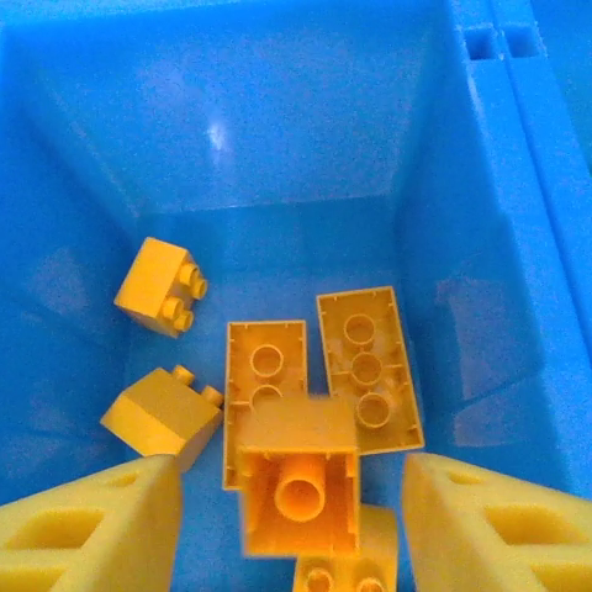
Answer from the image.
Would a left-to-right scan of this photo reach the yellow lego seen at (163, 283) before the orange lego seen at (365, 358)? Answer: yes
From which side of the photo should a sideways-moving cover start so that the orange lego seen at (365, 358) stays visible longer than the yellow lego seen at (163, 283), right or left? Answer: left
